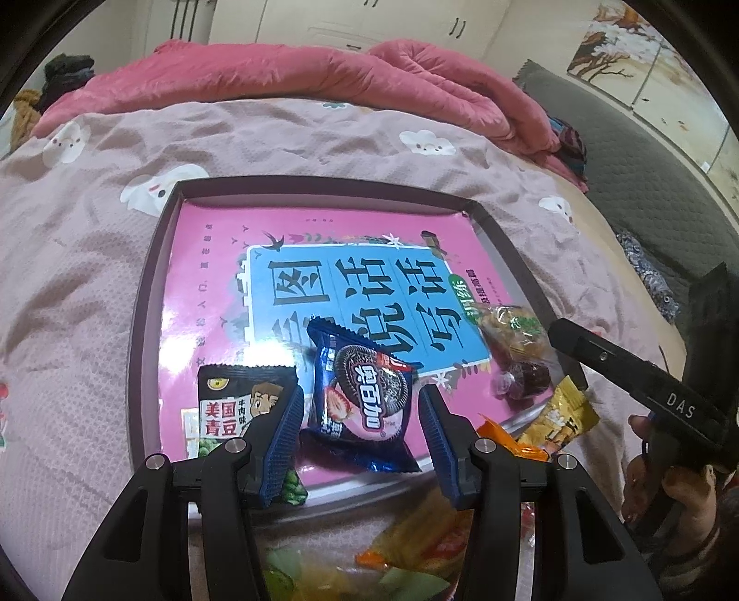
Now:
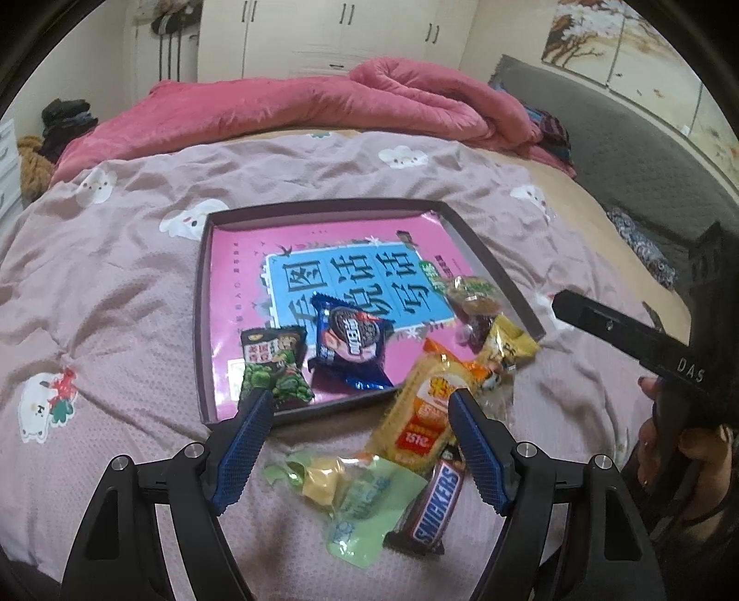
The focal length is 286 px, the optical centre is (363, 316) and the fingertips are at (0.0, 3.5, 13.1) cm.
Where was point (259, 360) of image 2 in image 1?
[221, 433]
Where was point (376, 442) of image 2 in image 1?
[391, 545]
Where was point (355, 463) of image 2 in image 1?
[362, 574]
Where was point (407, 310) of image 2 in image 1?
[435, 346]
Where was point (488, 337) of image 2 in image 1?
[549, 406]
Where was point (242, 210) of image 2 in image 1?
[224, 179]
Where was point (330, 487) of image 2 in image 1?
out of view
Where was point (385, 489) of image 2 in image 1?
[395, 594]
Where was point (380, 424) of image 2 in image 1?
[398, 523]
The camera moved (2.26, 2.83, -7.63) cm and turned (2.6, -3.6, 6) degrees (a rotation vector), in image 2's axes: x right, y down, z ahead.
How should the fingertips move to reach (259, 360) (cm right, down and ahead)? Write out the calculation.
In image 1: (221, 433)
Lens distortion: too large to triangulate
Depth by eye: about 17.8 cm
Right of the camera: about -6.8 cm
Down from the camera: about 2.9 cm
Offset = (right, down, depth) - fingertips = (-6.8, 2.9, 17.8) - (0.0, 3.5, 13.1) = (-6.8, -0.6, 4.7) cm
Between the fingers? no
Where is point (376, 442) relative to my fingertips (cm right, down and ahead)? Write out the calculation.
In image 1: (391, 545)
Lens distortion: too large to triangulate
Depth by eye: about 17.2 cm
Right of the camera: about 0.8 cm
Down from the camera: about 8.1 cm
Offset = (right, down, depth) - fingertips = (0.8, 8.1, 17.2) - (0.0, 3.5, 13.1) = (0.8, 4.6, 4.1) cm
Between the fingers? no
